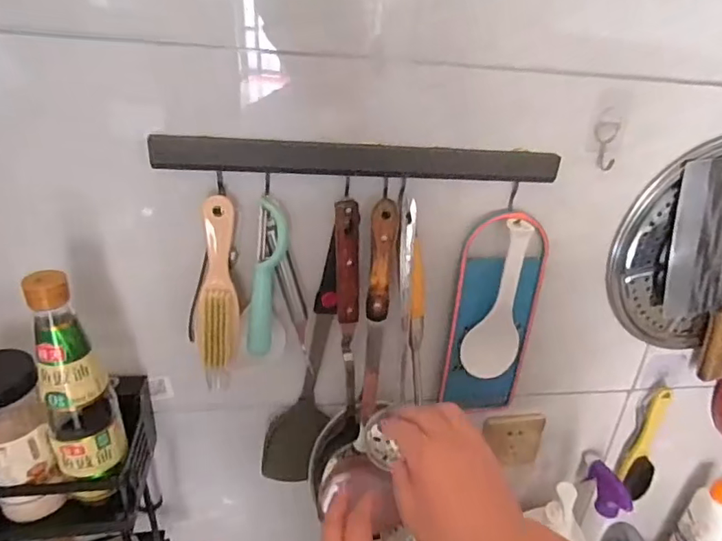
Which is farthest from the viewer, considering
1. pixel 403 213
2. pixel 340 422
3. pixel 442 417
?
pixel 340 422

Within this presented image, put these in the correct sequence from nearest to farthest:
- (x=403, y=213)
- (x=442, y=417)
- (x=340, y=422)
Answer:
(x=442, y=417)
(x=403, y=213)
(x=340, y=422)

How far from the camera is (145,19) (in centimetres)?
49.2

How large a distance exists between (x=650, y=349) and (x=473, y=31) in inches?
18.67

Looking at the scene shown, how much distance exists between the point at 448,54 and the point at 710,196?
335mm

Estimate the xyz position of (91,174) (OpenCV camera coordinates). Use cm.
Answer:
(-25.3, -9.1, 51.2)

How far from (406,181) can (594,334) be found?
0.336 meters

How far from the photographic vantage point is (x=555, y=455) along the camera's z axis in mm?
759

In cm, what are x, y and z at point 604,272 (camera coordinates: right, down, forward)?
(29.1, 0.3, 61.3)

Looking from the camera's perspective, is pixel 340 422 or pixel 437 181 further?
pixel 340 422

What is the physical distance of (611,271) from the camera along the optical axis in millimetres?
609

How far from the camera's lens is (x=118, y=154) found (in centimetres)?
51.8

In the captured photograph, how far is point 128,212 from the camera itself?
0.539m

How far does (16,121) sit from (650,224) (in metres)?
0.647

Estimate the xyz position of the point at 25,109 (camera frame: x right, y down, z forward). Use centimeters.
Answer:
(-29.7, -14.3, 48.5)

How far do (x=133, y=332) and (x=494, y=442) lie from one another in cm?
47.7

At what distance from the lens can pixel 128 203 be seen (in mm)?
536

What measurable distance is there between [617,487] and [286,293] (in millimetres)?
525

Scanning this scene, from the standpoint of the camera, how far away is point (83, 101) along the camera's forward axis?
0.494 m

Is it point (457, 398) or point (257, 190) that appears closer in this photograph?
point (257, 190)

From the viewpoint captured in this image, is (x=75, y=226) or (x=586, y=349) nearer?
(x=75, y=226)

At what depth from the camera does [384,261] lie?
52.3 centimetres

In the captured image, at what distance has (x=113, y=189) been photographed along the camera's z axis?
0.523 metres
